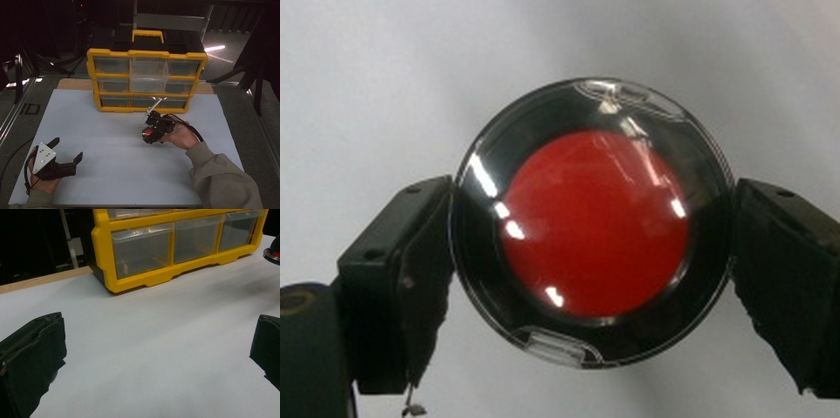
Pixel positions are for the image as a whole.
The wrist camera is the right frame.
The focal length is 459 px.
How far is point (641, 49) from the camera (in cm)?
18.0
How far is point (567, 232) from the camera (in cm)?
8.4
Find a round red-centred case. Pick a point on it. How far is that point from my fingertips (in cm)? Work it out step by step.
Where the fingertips would meet: pixel (582, 221), depth ≈ 11.2 cm
Round red-centred case: pixel (592, 221), depth ≈ 8.4 cm
Forward = object depth − fingertip depth = 8.4 − 11.2 = -2.8 cm
Right of the fingertips ≈ 0.0 cm
Down from the fingertips ≈ -0.2 cm
Total distance = √(forward² + right² + down²) = √((-2.8)² + 0.0² + (-0.2)²) = 2.8 cm
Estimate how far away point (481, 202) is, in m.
0.086
